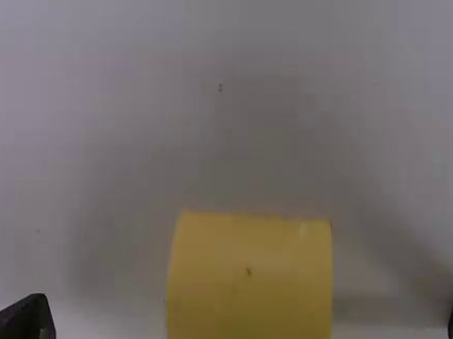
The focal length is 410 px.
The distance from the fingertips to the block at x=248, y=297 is 2.0 cm.
